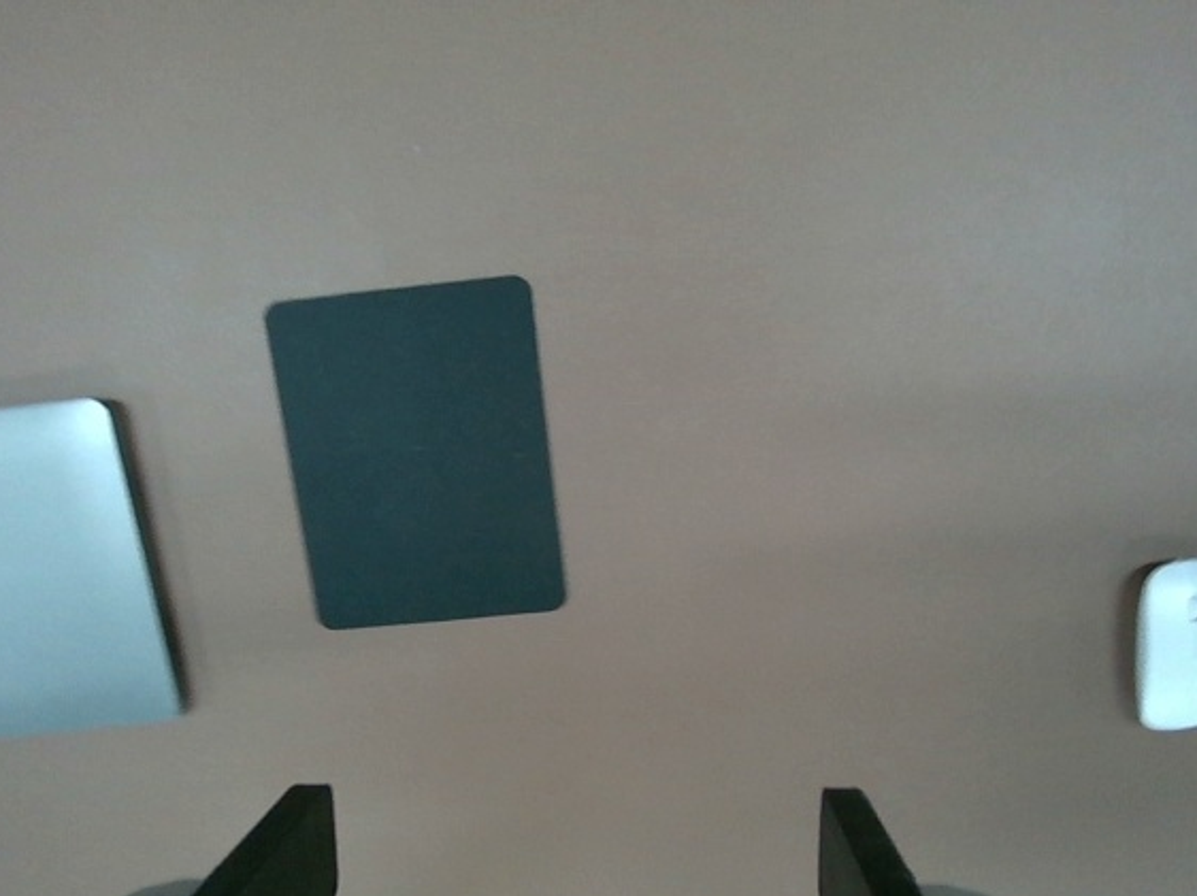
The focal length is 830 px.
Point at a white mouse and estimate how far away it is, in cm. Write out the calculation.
Location: (1191, 628)
Edge pixels: (1191, 560), (1191, 726)
Apparent size = 726 − 560 = 166 px
Actual size ≈ 10.9 cm
Distance from the camera = focal length × actual size / apparent size = 830 × 10.9 / 166 = 54.5 cm
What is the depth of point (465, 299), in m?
0.493
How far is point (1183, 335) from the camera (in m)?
0.495
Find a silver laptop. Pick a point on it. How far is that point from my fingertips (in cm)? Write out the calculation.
Where the fingertips would meet: at (576, 831), depth ≈ 16.4 cm
Silver laptop: at (52, 626), depth ≈ 53.0 cm
Ahead = object depth − fingertip depth = 53.0 − 16.4 = 36.6 cm
Right of the fingertips ≈ -36.4 cm
Down from the fingertips ≈ 0.7 cm
Total distance = √(ahead² + right² + down²) = √(36.6² + (-36.4)² + 0.7²) = 51.6 cm
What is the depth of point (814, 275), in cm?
49.0
